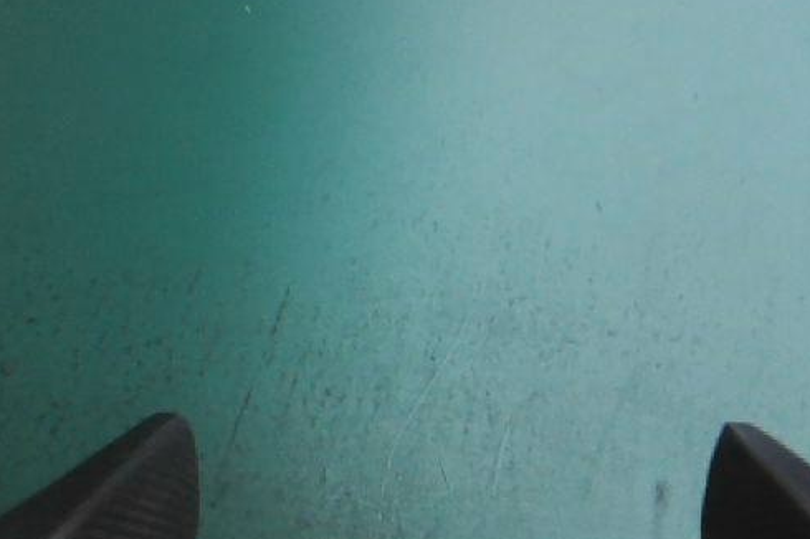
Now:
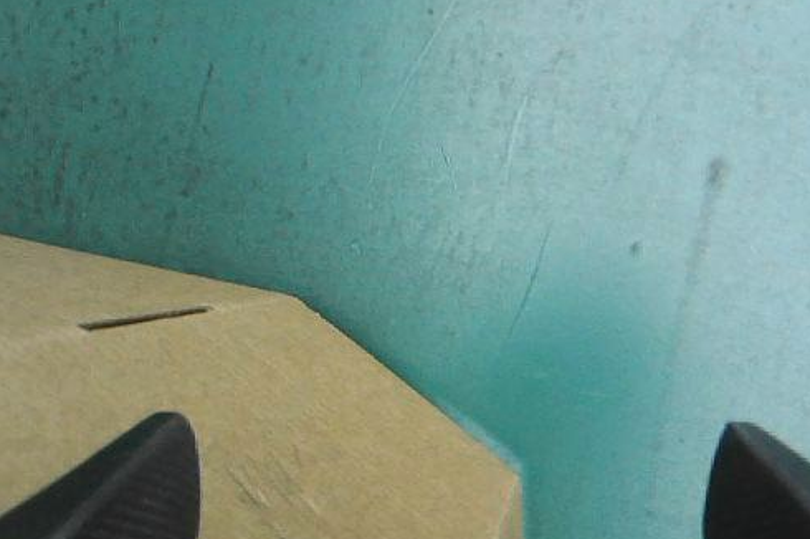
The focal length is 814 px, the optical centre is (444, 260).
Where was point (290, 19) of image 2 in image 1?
[318, 359]
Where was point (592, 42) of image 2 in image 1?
[558, 386]
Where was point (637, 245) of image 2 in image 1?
out of view
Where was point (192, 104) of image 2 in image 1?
[229, 426]
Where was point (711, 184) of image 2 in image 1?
[658, 503]
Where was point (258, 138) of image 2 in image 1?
[284, 455]
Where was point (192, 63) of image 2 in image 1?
[232, 391]
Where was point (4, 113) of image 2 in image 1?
[54, 430]
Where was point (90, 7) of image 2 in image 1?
[147, 343]
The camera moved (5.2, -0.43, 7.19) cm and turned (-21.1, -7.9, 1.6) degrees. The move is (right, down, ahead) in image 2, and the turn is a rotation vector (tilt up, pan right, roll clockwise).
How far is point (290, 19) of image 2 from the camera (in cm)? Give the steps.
In image 1: (318, 359)
Lens distortion: small
Corrected for the turn = (318, 359) rotated by (21.1, 7.9, -1.6) degrees = (429, 57)
Disparity in x = 429 - 290 = 139 px
Pixels from centre = 429 - 444 = -15 px
Depth = (focal length * move right - pixels from centre * move ahead) / disparity = (814 * 5.2 - (-15) * 7.19) / 139 = (4232.8 - (-107.85)) / 139 = 4340.65 / 139 = 31.2 cm
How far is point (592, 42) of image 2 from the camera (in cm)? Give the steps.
In image 1: (558, 386)
Lens distortion: small
Corrected for the turn = (558, 386) rotated by (21.1, 7.9, -1.6) degrees = (678, 76)
Disparity in x = 678 - 592 = 86 px
Pixels from centre = 678 - 444 = 234 px
Depth = (focal length * move right - pixels from centre * move ahead) / disparity = (814 * 5.2 - 234 * 7.19) / 86 = (4232.8 - 1682.46) / 86 = 2550.34 / 86 = 29.7 cm
